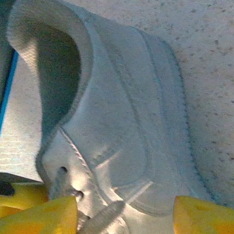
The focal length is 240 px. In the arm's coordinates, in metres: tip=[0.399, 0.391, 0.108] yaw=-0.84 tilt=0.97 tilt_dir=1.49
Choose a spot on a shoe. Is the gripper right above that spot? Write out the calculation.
Shoe: pixel (127, 124)
Spot straight below the gripper: (224, 187)
Offset right in the image: about -0.018 m
Offset up in the image: about 0.038 m
Image right, in the arm's axes = (cos(yaw), sin(yaw)) = (cos(-0.84), sin(-0.84)) = (0.667, -0.745)
Image up, in the arm's axes = (-sin(yaw), cos(yaw)) = (0.745, 0.667)
Move = offset right * image right + offset up * image up = -0.018 * (0.667, -0.745) + 0.038 * (0.745, 0.667) = (0.016, 0.039) m
New position = tip + move = (0.399, 0.391) + (0.016, 0.039) = (0.415, 0.430) m
Distance to move = sqrt(0.016^2 + 0.039^2) = 0.042 m
Lined up (within 0.02 m)? 0.042 >= 0.02, so no
